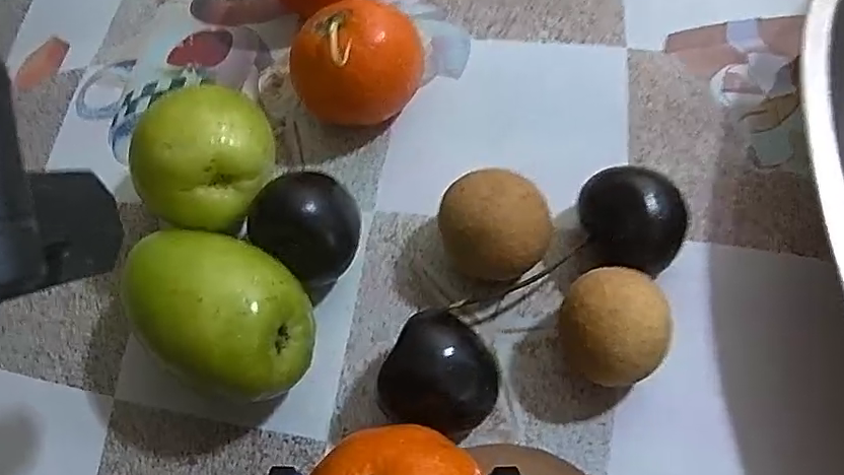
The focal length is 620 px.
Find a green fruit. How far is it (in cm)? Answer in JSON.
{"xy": [213, 302], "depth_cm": 13.0}
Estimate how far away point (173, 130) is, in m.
0.140
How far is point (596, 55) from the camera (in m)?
0.165
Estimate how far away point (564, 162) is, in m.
0.157
